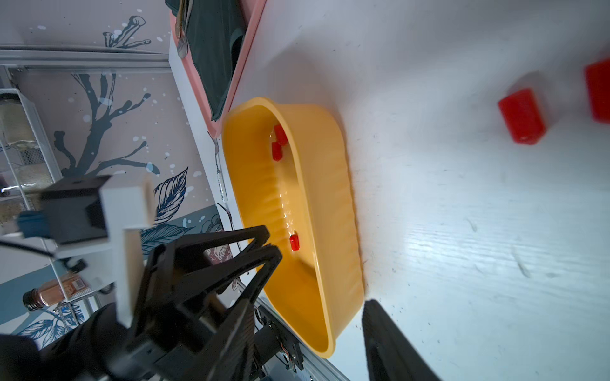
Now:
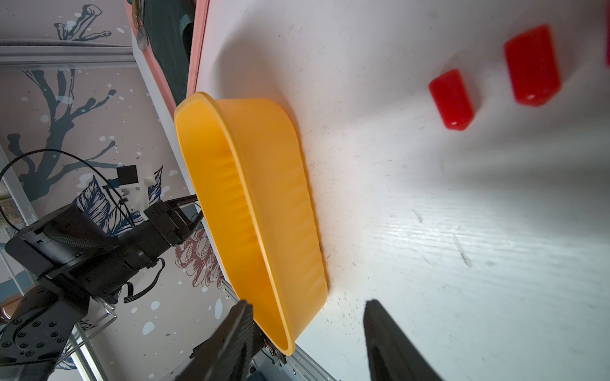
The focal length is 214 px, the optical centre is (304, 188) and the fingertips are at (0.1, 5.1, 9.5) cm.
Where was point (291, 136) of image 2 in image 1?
[339, 143]
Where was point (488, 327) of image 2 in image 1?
[544, 339]
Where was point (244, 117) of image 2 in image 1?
[302, 121]
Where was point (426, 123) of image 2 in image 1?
[489, 136]
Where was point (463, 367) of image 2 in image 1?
[512, 379]
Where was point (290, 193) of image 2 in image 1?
[336, 196]
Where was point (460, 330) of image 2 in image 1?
[512, 341]
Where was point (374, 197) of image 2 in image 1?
[424, 205]
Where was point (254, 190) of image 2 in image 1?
[308, 188]
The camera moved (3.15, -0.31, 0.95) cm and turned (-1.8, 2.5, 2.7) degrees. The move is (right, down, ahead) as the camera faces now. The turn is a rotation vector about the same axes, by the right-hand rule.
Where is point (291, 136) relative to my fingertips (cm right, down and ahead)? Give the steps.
In image 1: (339, 143)
Lens distortion: small
Corrected for the turn = (339, 143) rotated by (1.8, -2.5, -2.7) degrees = (327, 135)
Parallax in x = 327 - 291 = 36 px
Pixels from centre = 327 - 304 = 23 px
Depth = (focal length * move right - pixels from centre * move ahead) / parallax = (214 * 3.15 - 23 * 0.95) / 36 = (674.1 - 21.85) / 36 = 652.25 / 36 = 18.1 cm
Right of the camera ~ -1.2 cm
Down from the camera ~ -4.1 cm
Offset = (right, down, depth) - fingertips = (-1.2, -4.1, 18.1) - (0.1, 5.1, 9.5) = (-1.3, -9.2, 8.6) cm
Is that point where the fingertips would close? no
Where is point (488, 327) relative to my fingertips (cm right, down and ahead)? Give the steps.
In image 1: (544, 339)
Lens distortion: small
Corrected for the turn = (544, 339) rotated by (1.8, -2.5, -2.7) degrees = (526, 312)
Parallax in x = 526 - 488 = 38 px
Pixels from centre = 526 - 304 = 222 px
Depth = (focal length * move right - pixels from centre * move ahead) / parallax = (214 * 3.15 - 222 * 0.95) / 38 = (674.1 - 210.9) / 38 = 463.2 / 38 = 12.2 cm
Right of the camera ~ 10.5 cm
Down from the camera ~ 7.4 cm
Offset = (right, down, depth) - fingertips = (10.5, 7.4, 12.2) - (0.1, 5.1, 9.5) = (10.4, 2.3, 2.7) cm
Is that point where the fingertips would close? no
